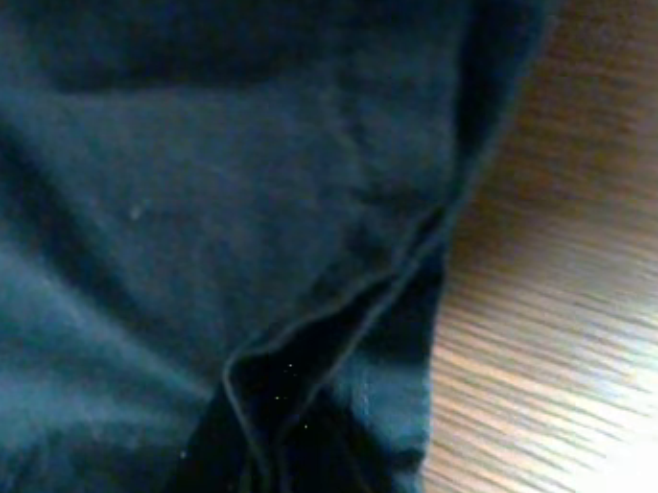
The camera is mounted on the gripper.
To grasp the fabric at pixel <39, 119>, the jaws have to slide left.
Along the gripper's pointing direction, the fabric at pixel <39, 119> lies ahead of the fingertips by 1.3in.
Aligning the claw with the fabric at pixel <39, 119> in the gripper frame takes 1.6in left and 1.3in up.
